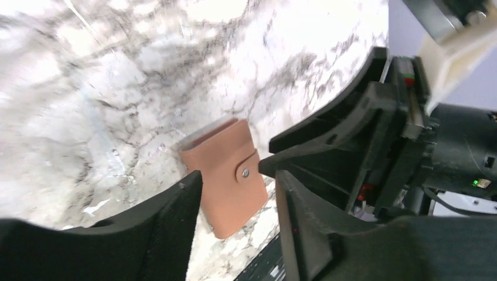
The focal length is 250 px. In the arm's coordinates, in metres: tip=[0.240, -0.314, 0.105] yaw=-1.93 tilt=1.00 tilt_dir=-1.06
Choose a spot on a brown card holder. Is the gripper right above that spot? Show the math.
Brown card holder: at (221, 154)
Spot straight below the gripper: (160, 151)
Error right in the image ≈ 0.052 m
Error up in the image ≈ -0.008 m
Image right, in the arm's axes = (cos(yaw), sin(yaw)) = (cos(-1.93), sin(-1.93)) = (-0.352, -0.936)
Image up, in the arm's axes = (-sin(yaw), cos(yaw)) = (0.936, -0.352)
Move = error right × image right + error up × image up = 0.052 × (-0.352, -0.936) + (-0.008) × (0.936, -0.352) = (-0.026, -0.046) m
Goal = tip + move = (0.240, -0.314) + (-0.026, -0.046) = (0.214, -0.360) m
Length of the move = √((-0.026)² + (-0.046)²) = 0.053 m
Lined up (within 0.02 m)? 0.053 ≥ 0.02, so no
